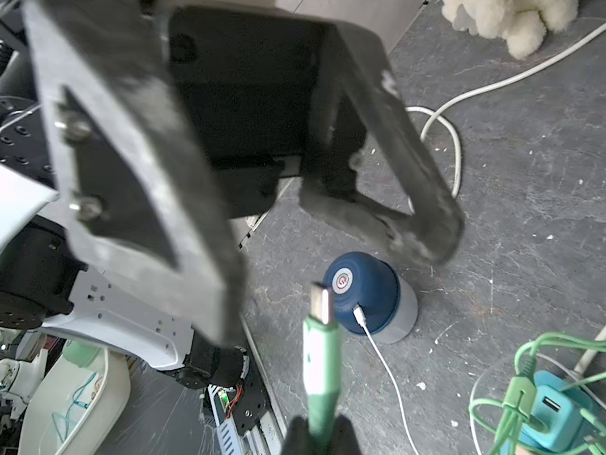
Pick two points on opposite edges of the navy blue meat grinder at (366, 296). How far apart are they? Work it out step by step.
Actual span ≈ 12.8 cm
Edges: (333, 261), (405, 337)
Span in the image = √((405 − 333)² + (337 − 261)²) = 105 px
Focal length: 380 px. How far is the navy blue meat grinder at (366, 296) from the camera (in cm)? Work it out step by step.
Distance = focal length × actual span ÷ span in the image = 380 × 12.8 ÷ 105 = 46.3 cm
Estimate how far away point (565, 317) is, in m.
0.386
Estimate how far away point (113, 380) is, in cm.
83.7
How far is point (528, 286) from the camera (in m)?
0.421
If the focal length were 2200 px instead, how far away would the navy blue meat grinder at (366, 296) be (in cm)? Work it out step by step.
Distance = focal length × actual span ÷ span in the image = 2200 × 12.8 ÷ 105 = 268.2 cm
